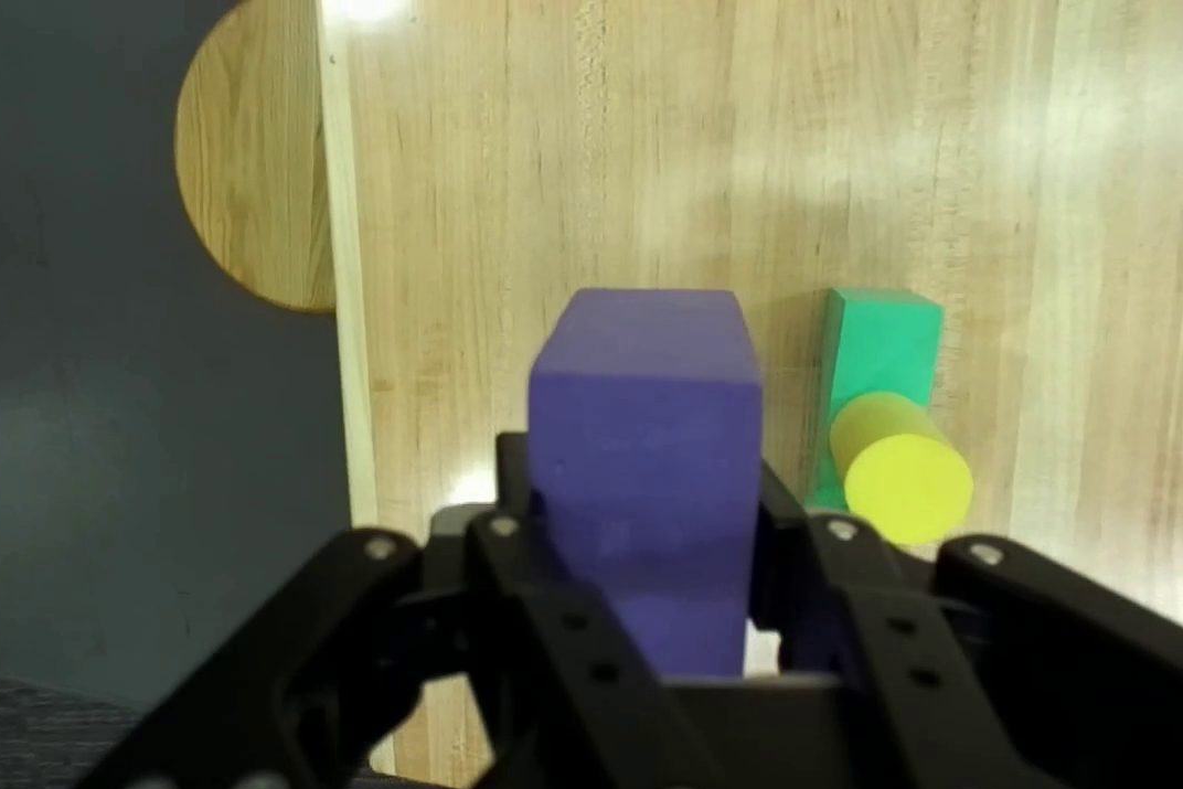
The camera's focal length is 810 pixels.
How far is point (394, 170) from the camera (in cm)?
47.1
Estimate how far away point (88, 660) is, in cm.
213.1
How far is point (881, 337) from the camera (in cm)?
33.2
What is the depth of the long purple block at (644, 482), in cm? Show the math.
Actual size ≈ 3.8 cm
Edges: (532, 482), (758, 482)
Size in the image = 758 − 532 = 226 px
Depth = focal length × actual size ÷ size in the image = 810 × 3.8 ÷ 226 = 13.6 cm
